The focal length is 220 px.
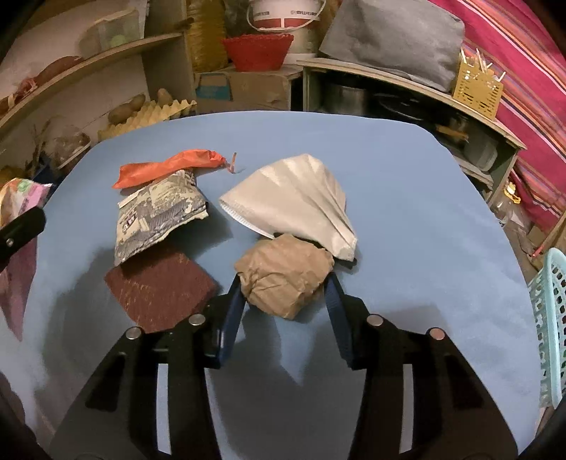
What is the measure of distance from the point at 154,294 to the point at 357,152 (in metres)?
0.26

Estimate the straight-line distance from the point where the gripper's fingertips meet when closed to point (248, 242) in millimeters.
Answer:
53

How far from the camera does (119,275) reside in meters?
0.13

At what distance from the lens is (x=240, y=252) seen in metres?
0.16

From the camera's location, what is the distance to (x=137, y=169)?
0.764 ft

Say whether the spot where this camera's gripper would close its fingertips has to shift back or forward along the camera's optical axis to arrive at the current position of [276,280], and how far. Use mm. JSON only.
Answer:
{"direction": "back", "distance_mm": 30}

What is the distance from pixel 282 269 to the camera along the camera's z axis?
10.1 cm

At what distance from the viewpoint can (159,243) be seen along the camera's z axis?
0.15 m

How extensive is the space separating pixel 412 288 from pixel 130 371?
0.17 m

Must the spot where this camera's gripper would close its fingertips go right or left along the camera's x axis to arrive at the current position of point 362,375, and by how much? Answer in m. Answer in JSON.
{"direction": "right", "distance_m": 0.046}

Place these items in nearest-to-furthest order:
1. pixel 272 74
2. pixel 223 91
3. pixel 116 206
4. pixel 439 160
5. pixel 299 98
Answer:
pixel 116 206, pixel 439 160, pixel 272 74, pixel 223 91, pixel 299 98

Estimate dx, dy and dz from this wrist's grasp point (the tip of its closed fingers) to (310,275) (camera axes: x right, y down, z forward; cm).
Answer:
(1.2, -1.3, -2.8)

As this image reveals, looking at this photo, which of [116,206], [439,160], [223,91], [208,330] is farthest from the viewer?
[223,91]

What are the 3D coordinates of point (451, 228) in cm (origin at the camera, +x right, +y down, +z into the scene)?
(16.9, 0.3, 17.1)

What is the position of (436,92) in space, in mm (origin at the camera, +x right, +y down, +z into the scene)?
(417, -359, 400)

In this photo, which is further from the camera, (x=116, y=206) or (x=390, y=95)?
(x=390, y=95)

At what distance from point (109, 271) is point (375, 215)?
0.769 feet

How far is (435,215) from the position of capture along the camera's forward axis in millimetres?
182

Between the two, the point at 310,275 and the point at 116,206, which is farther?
the point at 116,206

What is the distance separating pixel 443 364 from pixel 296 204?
11.5cm

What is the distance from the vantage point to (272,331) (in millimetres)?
123

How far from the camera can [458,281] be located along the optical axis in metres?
0.13

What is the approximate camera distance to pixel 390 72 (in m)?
0.52

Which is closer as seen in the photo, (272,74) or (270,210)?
(270,210)

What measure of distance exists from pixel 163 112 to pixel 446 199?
755 mm

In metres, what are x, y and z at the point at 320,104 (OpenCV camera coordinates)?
(0.138, -0.437, 0.702)

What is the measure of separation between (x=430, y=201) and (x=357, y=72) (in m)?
0.48
